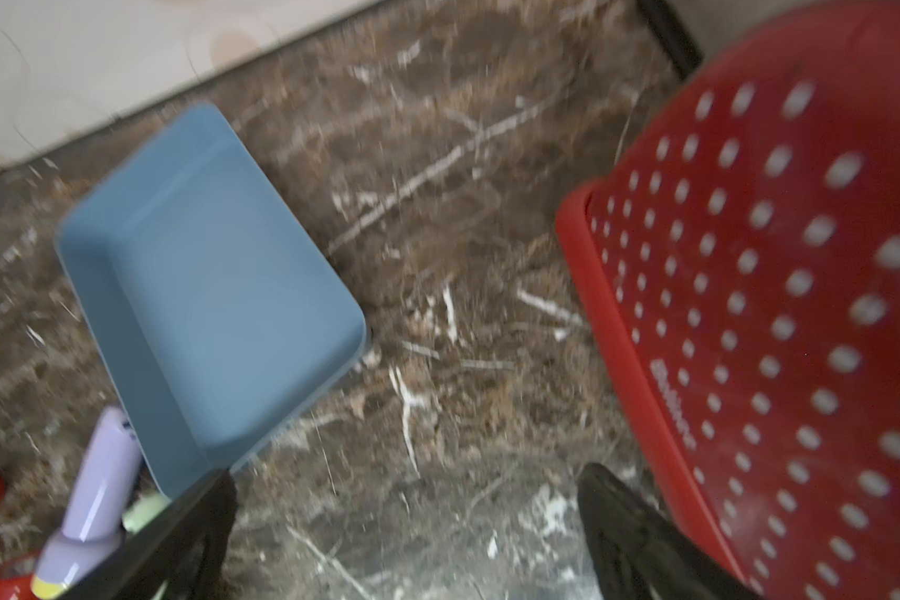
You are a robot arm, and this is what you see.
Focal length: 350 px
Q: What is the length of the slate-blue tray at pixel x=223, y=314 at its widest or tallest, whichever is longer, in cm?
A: 26.4 centimeters
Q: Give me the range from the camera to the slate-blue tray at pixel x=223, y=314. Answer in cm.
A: 31.2 centimeters
